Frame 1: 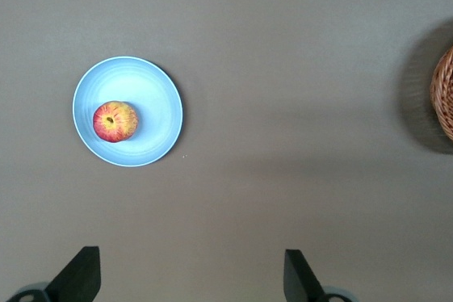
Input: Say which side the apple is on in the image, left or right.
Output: left
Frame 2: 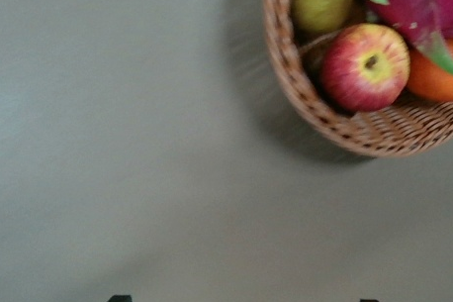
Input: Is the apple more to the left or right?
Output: right
